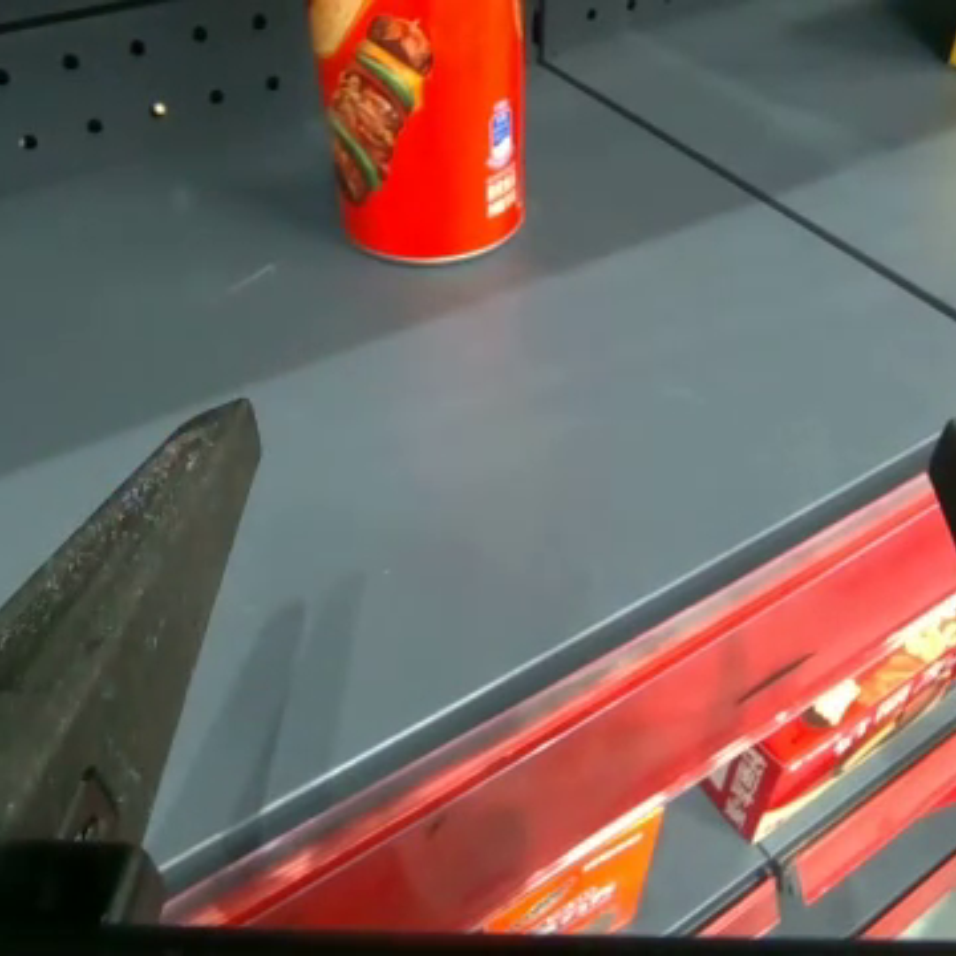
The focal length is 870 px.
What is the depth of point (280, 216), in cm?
34.4
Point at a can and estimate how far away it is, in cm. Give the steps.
Pixel: (423, 57)
Edge pixels: (330, 131), (521, 131)
Size in the image = 521 - 330 = 191 px
Real size ≈ 6.7 cm
Distance = focal length * real size / size in the image = 870 * 6.7 / 191 = 30.5 cm
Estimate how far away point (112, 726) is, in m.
0.085
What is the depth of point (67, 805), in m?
0.077
